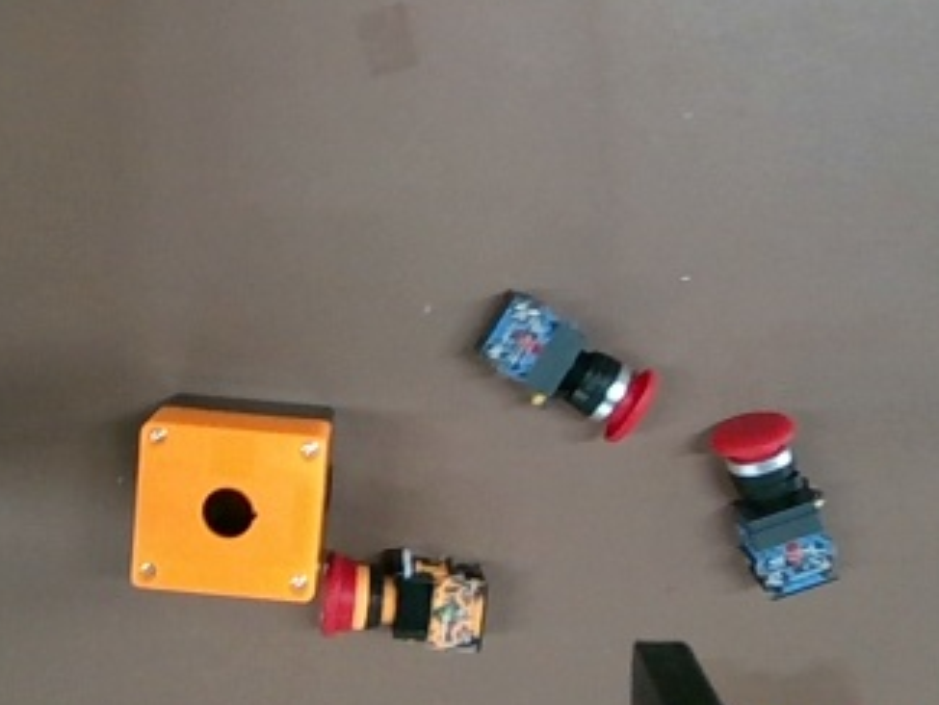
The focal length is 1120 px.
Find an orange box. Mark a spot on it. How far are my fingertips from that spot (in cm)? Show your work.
Where the fingertips would meet: pixel (308, 672), depth ≈ 16.4 cm
Orange box: pixel (232, 481), depth ≈ 46.7 cm
Forward = object depth - fingertip depth = 46.7 - 16.4 = 30.3 cm
Right of the fingertips ≈ -5.1 cm
Down from the fingertips ≈ 3.4 cm
Distance = sqrt(forward^2 + right^2 + down^2) = sqrt(30.3^2 + (-5.1)^2 + 3.4^2) = 30.9 cm
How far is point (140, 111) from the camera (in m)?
0.518
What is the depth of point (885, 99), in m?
0.512
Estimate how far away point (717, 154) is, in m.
0.515
